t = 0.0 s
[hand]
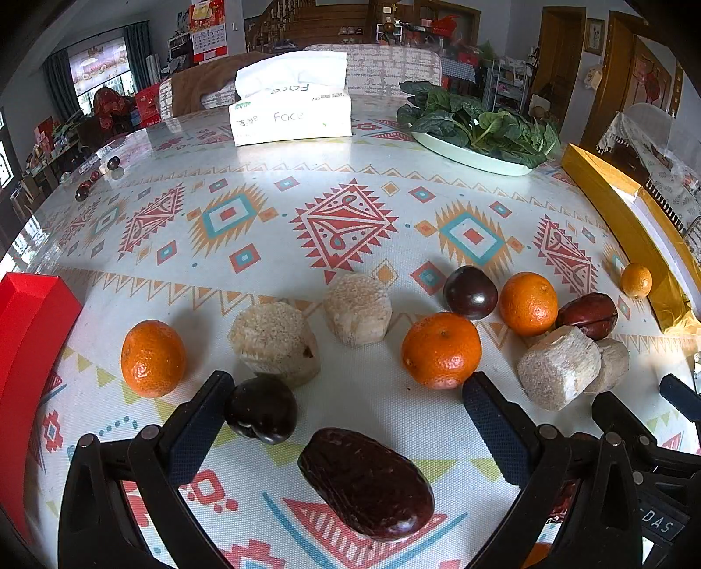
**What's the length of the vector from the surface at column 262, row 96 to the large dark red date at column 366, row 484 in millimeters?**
342 mm.

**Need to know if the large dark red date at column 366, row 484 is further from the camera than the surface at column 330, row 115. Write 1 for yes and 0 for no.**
0

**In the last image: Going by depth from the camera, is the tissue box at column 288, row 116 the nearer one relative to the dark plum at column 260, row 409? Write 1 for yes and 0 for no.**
0

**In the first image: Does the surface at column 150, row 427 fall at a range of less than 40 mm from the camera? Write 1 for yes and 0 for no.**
0

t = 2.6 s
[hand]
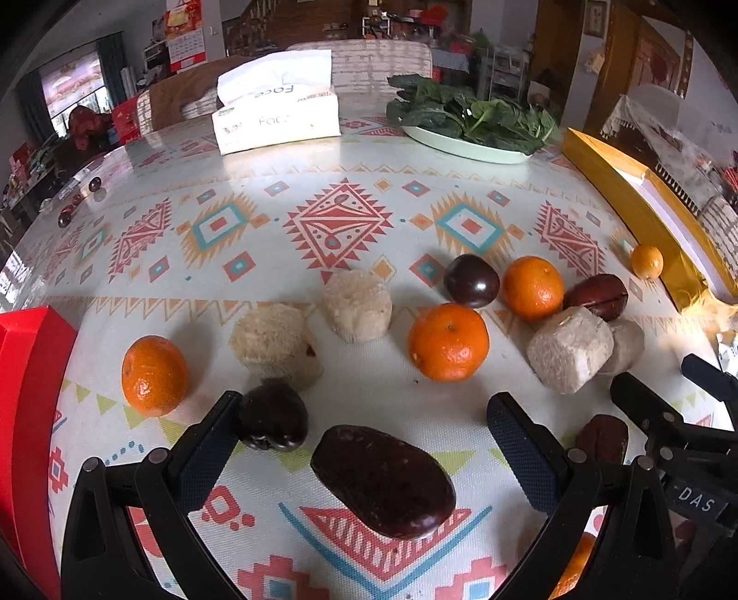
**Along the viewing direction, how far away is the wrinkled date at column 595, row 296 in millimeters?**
118 mm.

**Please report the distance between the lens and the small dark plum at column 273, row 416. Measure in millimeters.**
90 mm.

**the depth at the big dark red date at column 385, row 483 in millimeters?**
73 mm.

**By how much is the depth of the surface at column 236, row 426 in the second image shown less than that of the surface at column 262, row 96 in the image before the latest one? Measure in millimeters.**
138 mm.

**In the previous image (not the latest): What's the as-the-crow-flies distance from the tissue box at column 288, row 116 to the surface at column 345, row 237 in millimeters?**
186 mm.

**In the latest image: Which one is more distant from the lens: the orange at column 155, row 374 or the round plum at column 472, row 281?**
The round plum.

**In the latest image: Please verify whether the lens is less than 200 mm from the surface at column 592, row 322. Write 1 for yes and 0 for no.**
1

